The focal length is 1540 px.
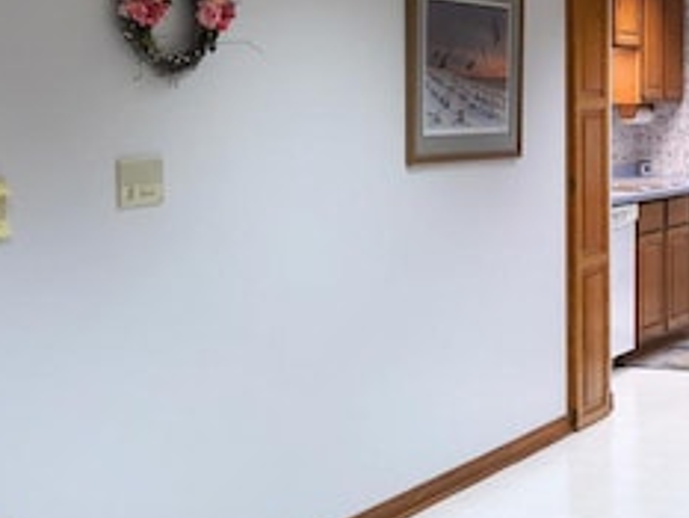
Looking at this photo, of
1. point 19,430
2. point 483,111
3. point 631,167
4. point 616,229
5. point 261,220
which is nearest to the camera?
point 19,430

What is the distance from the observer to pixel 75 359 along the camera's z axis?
3868 mm

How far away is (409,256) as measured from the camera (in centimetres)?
516

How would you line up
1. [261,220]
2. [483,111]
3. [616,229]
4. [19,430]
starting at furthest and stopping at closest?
[616,229] > [483,111] > [261,220] > [19,430]

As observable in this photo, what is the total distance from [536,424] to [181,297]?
2311 mm

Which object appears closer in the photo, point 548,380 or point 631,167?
point 548,380

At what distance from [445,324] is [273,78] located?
131 cm

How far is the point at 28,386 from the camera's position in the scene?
374cm

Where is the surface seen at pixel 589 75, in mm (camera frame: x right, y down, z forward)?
(1025, -767, 6351)

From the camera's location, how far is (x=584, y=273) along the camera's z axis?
6.38 m

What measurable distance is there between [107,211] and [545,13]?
2.57 meters

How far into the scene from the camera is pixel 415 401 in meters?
5.24

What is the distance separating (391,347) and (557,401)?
1409 mm

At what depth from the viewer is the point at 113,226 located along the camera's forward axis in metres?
3.97

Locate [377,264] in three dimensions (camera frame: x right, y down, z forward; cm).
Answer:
(11, 2, 498)

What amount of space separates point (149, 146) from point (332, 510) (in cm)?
141

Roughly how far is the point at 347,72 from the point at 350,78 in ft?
0.08

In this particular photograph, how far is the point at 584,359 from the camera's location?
21.1 feet

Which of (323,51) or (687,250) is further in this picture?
(687,250)

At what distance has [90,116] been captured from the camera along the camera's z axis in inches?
152

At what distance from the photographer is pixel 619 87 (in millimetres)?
8520

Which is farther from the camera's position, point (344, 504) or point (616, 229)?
point (616, 229)

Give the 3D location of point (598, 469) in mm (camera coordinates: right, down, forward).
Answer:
(958, 793, 5789)
